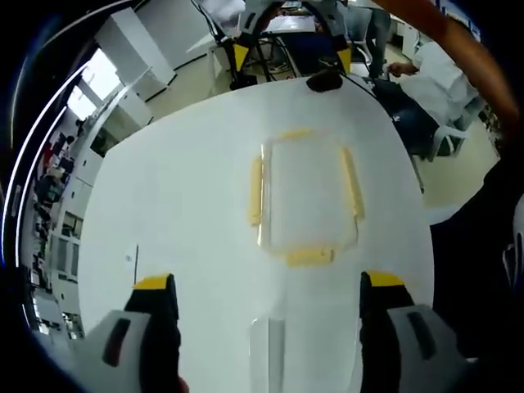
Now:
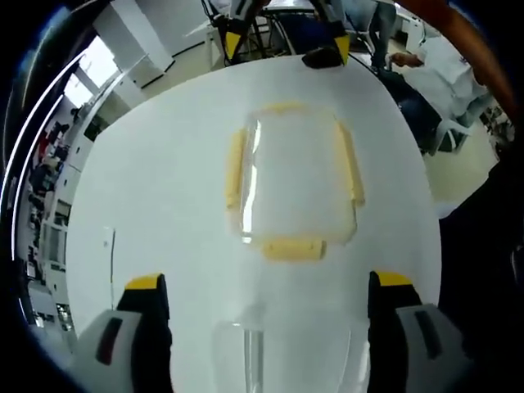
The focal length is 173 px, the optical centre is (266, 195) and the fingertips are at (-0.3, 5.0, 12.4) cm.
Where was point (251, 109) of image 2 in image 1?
[266, 136]
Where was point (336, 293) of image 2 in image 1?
[345, 293]
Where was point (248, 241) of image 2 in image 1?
[268, 251]
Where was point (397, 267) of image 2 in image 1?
[391, 268]
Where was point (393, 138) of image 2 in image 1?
[390, 159]
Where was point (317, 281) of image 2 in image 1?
[328, 282]
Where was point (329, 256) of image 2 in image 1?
[337, 261]
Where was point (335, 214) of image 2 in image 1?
[341, 227]
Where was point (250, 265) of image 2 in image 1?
[271, 271]
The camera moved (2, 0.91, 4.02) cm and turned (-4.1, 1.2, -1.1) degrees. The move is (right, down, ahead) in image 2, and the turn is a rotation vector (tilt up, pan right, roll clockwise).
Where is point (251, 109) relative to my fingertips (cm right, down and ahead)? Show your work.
Same point in image 1: (266, 136)
Lens distortion: too large to triangulate
Depth ~ 27.5 cm
Right of the camera ~ -2.5 cm
Down from the camera ~ -15.2 cm
Offset = (right, down, depth) - fingertips = (-2.5, -15.2, 27.5) - (-0.3, 5.0, 12.4) = (-2.2, -20.2, 15.1) cm
Between the fingers? no
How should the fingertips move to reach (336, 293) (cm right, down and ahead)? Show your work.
Same point in image 1: (345, 293)
Lens distortion: too large to triangulate
Depth ~ 15.4 cm
Right of the camera ~ 7.6 cm
Down from the camera ~ 10.5 cm
Offset = (right, down, depth) - fingertips = (7.6, 10.5, 15.4) - (-0.3, 5.0, 12.4) = (7.9, 5.5, 3.0) cm
Between the fingers? no
